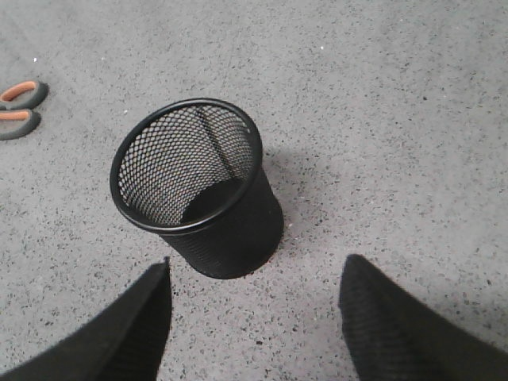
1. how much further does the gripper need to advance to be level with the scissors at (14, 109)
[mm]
Roughly 328 mm.
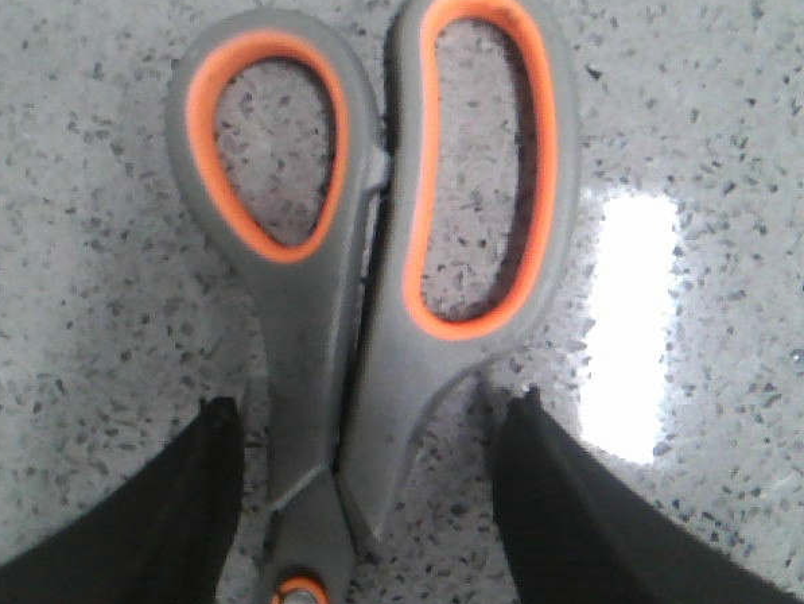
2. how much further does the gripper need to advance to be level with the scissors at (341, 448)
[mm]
Roughly 5 mm.
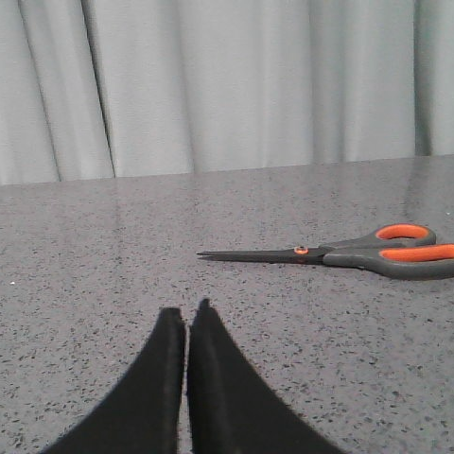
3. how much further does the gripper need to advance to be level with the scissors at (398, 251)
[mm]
Roughly 212 mm.
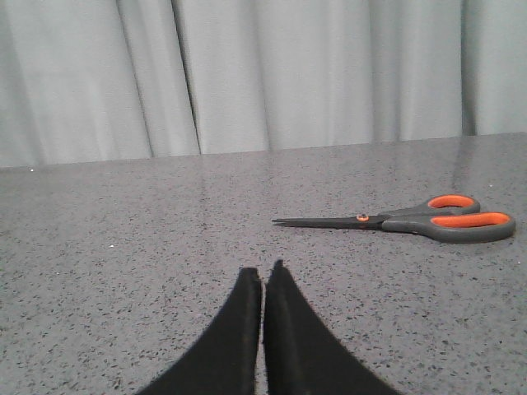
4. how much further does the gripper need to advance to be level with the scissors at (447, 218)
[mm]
Roughly 211 mm.
